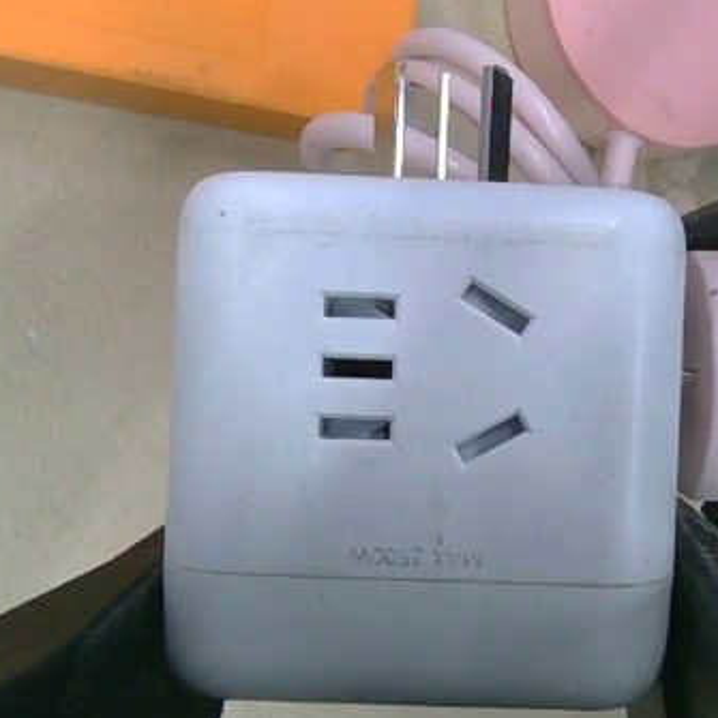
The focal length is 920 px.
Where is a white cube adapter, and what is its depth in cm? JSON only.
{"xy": [423, 427], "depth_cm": 9.6}
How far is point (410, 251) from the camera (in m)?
0.096
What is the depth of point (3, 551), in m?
0.237
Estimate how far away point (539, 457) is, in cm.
9.6
